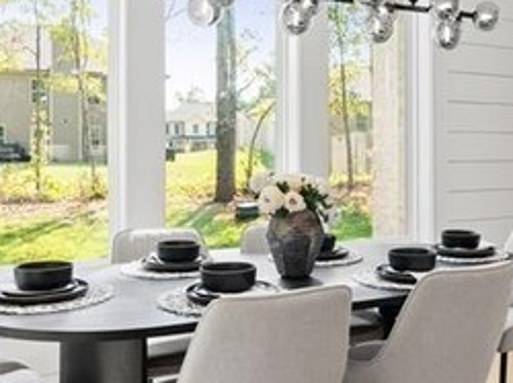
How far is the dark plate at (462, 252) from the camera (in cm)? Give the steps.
Opposite edges: (436, 252), (497, 252)
True size ≈ 21.4 cm
Size in the image = 497 − 436 = 61 px
Focal length ≈ 710 px
Depth = focal length × true size ÷ size in the image = 710 × 21.4 ÷ 61 = 249.1 cm
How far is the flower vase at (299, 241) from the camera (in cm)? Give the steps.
Opposite edges: (296, 211), (296, 282)
True size ≈ 22.0 cm
Size in the image = 282 − 211 = 71 px
Depth = focal length × true size ÷ size in the image = 710 × 22.0 ÷ 71 = 220.0 cm
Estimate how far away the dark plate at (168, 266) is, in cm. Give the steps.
Opposite edges: (140, 262), (200, 267)
True size ≈ 19.7 cm
Size in the image = √((200 − 140)² + (267 − 262)²) = 60 px
Depth = focal length × true size ÷ size in the image = 710 × 19.7 ÷ 60 = 233.1 cm
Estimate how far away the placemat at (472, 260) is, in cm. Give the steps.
Opposite edges: (436, 261), (509, 257)
True size ≈ 25.2 cm
Size in the image = √((509 − 436)² + (261 − 257)²) = 73 px
Depth = focal length × true size ÷ size in the image = 710 × 25.2 ÷ 73 = 245.1 cm
